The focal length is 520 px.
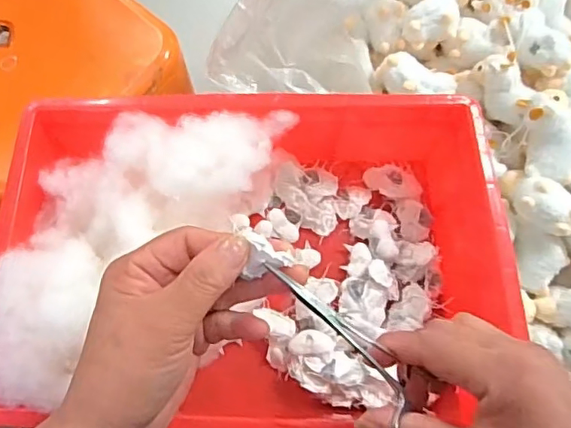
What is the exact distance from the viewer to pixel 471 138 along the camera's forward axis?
0.417 meters

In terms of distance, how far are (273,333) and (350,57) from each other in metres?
0.510

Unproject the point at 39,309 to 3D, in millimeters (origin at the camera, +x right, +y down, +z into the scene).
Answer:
(-167, 65, 344)

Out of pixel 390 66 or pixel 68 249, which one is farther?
pixel 390 66

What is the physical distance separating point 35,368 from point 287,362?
0.623 ft

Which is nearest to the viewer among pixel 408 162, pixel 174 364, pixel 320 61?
pixel 174 364

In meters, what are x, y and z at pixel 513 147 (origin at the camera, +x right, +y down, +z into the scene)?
(0.328, -0.102, 0.823)

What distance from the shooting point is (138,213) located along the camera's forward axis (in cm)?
37.7

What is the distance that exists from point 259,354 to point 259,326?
0.522 feet

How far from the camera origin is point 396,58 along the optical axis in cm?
83.0

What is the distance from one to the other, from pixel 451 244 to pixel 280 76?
35.7 centimetres

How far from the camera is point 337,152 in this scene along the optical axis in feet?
1.606

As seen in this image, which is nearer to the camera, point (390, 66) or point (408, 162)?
point (408, 162)

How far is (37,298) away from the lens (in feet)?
1.135

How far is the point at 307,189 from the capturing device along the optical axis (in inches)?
18.56

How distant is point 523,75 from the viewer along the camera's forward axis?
845 mm

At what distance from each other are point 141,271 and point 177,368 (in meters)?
0.052

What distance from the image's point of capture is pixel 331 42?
0.736 metres

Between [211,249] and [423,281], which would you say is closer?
[211,249]

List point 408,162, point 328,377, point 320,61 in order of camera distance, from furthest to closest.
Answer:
point 320,61
point 408,162
point 328,377

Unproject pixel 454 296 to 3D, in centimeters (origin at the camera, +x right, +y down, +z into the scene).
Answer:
(12.9, 6.3, 44.5)

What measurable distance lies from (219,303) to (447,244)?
0.782 feet

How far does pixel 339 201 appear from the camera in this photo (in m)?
0.477
